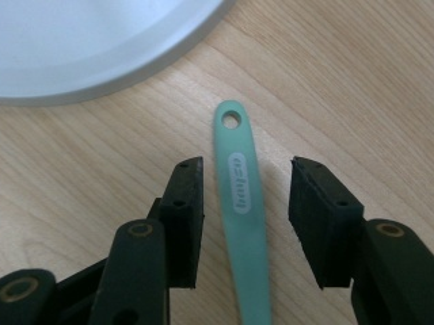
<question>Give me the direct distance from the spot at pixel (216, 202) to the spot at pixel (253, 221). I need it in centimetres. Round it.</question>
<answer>Roughly 2 cm</answer>
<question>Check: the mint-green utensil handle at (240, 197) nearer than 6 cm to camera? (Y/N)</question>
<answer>N</answer>
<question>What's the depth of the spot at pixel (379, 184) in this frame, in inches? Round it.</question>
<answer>Roughly 5 in</answer>
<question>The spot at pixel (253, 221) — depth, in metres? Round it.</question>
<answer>Roughly 0.12 m</answer>
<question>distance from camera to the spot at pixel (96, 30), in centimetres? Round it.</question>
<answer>Roughly 12 cm</answer>
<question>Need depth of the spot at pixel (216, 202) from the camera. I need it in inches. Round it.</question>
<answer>Roughly 5 in</answer>
